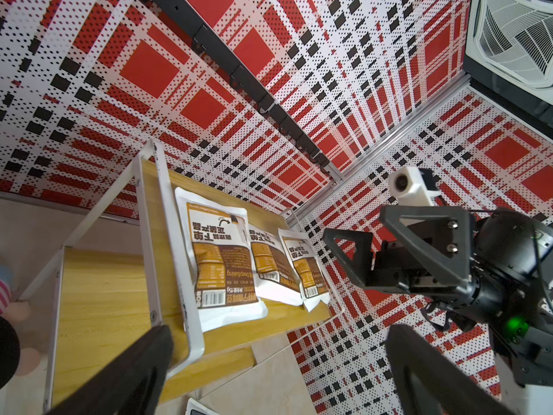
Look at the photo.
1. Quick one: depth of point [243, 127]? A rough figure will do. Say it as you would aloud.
Five hundred sixty-five millimetres
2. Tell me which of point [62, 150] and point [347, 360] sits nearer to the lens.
Point [62, 150]
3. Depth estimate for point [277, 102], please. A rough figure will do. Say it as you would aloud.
Four hundred ninety-seven millimetres
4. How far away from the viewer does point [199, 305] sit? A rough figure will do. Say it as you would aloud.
One hundred seventy-eight millimetres
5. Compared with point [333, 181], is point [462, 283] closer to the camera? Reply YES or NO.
YES
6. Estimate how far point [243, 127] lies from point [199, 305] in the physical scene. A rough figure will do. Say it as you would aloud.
Four hundred sixty-two millimetres
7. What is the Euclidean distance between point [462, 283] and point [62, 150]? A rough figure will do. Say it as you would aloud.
Six hundred forty-three millimetres
